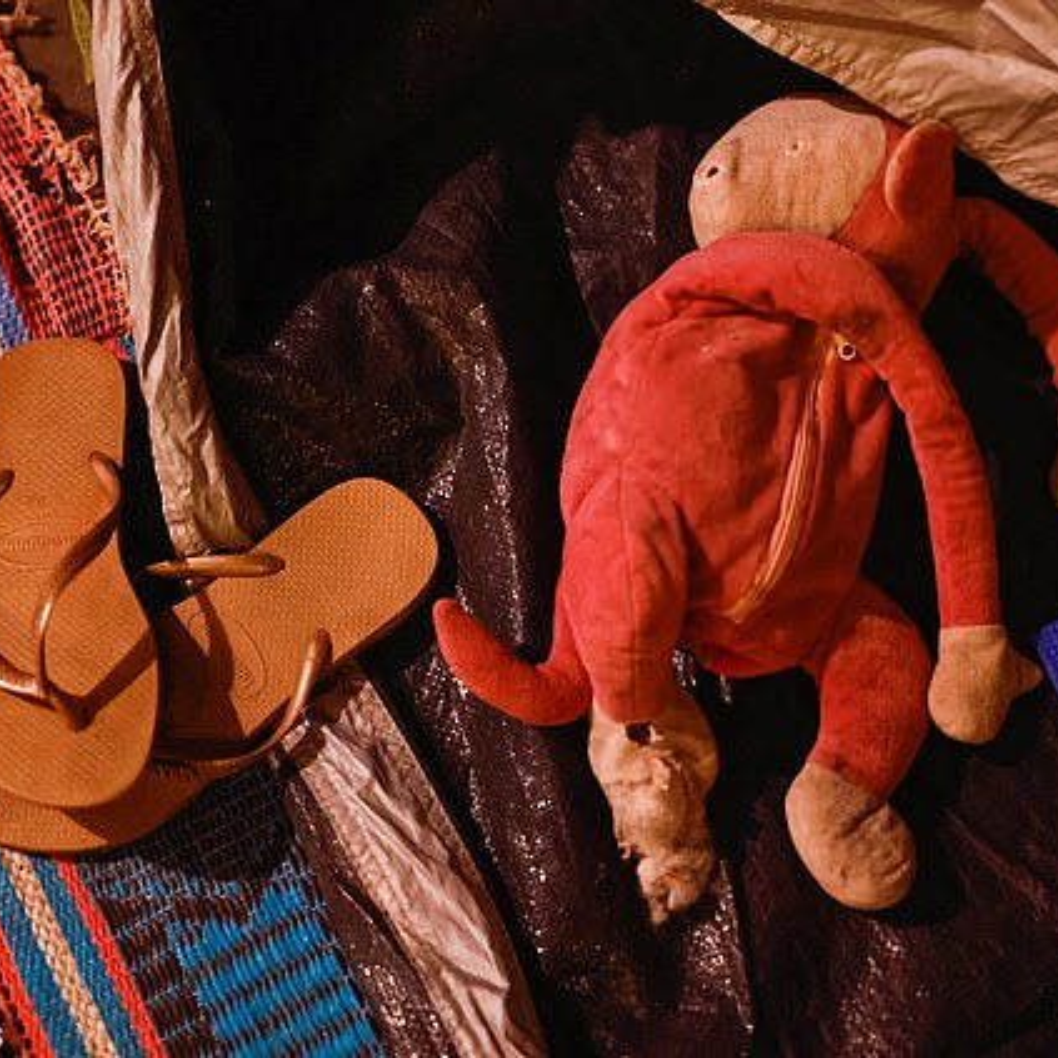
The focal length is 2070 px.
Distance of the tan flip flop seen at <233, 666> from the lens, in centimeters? Around 96.7 centimeters.
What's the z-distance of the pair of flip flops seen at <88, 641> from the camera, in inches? Around 37.3 inches.
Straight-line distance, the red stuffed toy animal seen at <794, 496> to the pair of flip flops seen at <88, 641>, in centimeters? Around 33.0 centimeters.
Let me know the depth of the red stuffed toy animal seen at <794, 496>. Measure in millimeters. Around 882 millimeters.
